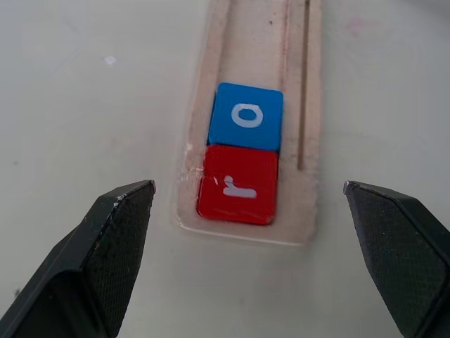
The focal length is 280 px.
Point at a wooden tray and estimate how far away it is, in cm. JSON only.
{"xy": [309, 105], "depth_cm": 13.2}
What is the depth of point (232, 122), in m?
0.126
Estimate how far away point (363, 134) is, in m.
0.130
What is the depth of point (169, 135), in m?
0.125
